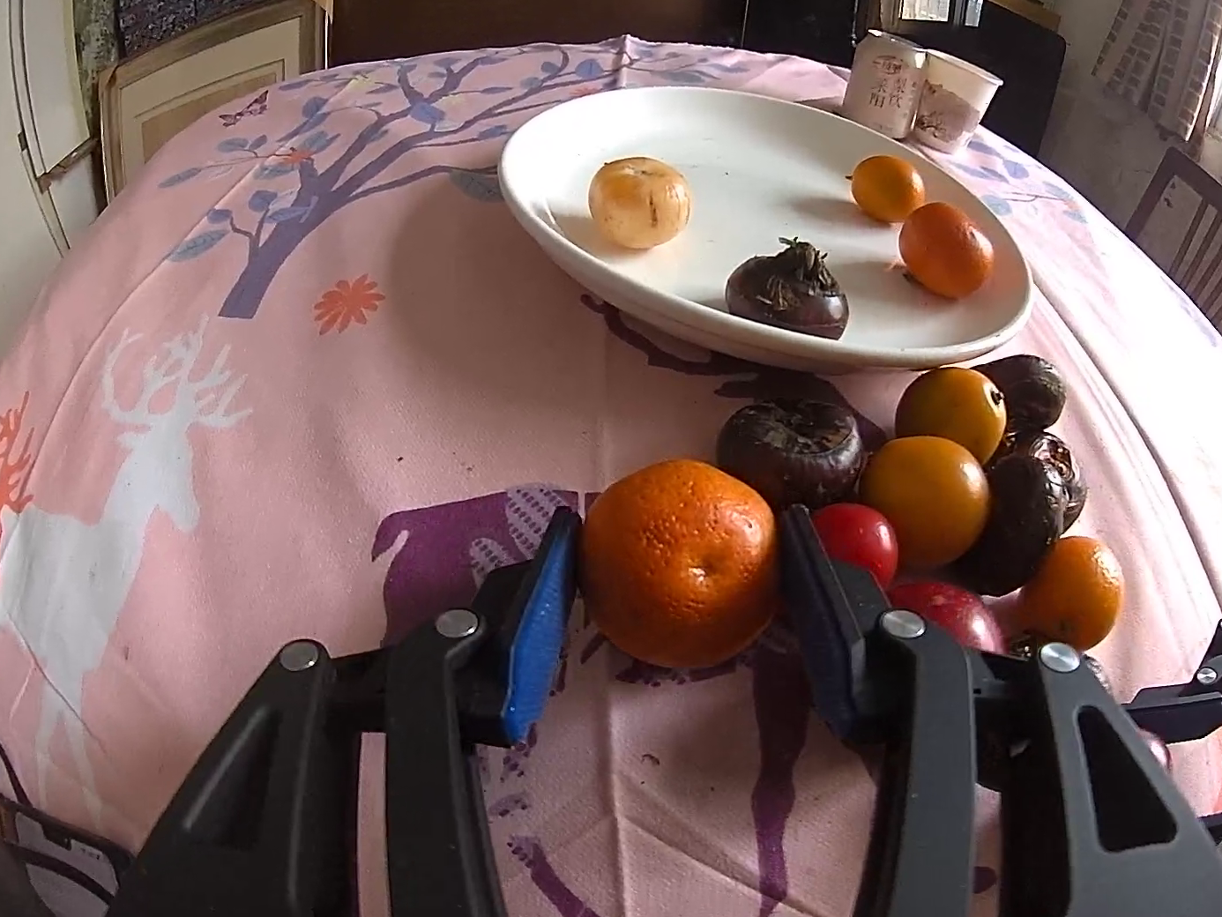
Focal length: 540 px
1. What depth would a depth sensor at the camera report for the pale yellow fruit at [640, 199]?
20 cm
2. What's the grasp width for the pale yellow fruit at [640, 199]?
4 cm
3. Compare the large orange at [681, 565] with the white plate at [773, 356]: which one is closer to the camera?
The large orange
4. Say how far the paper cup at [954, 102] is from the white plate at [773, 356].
38 cm
